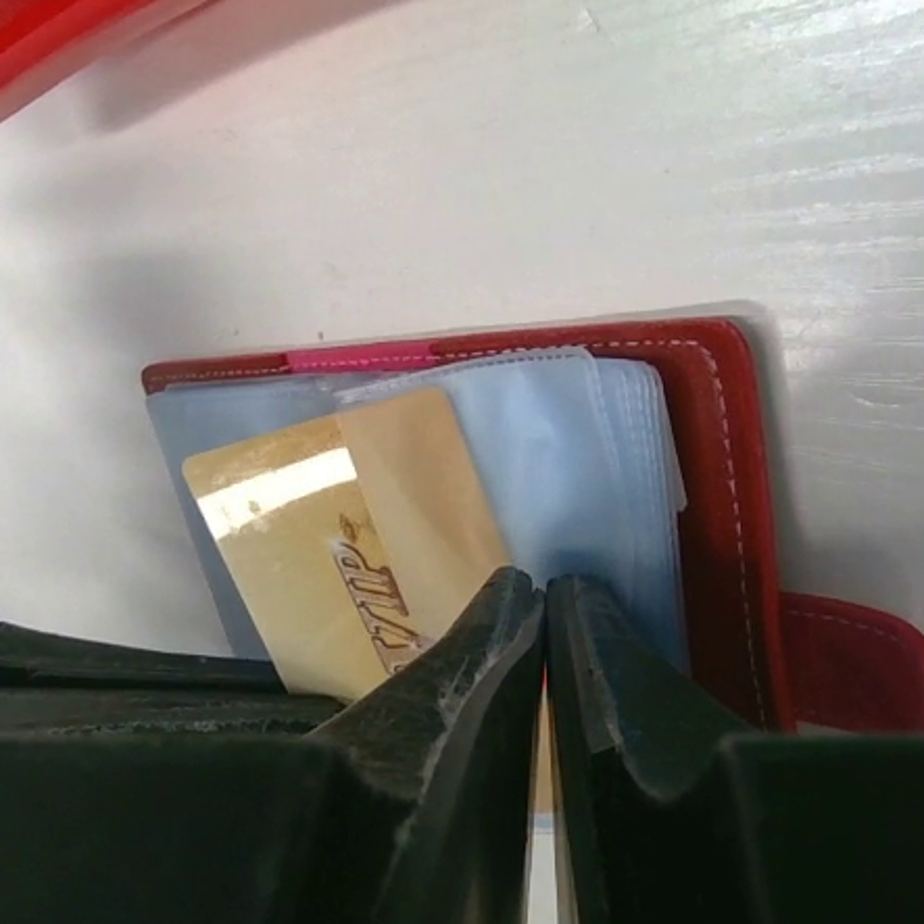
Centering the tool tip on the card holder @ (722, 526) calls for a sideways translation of 25 mm right.
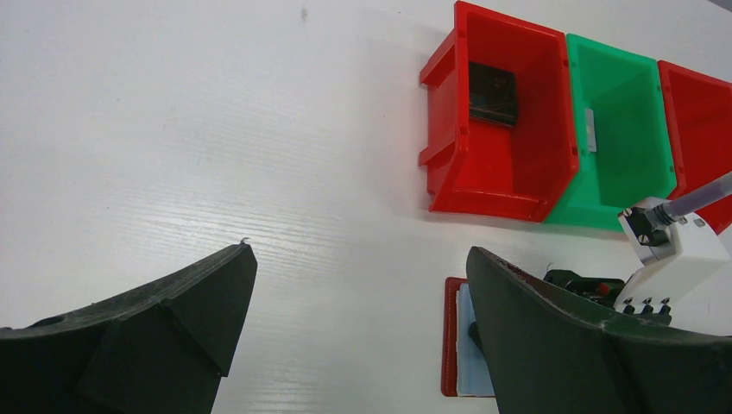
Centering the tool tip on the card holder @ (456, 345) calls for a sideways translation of 81 mm right.
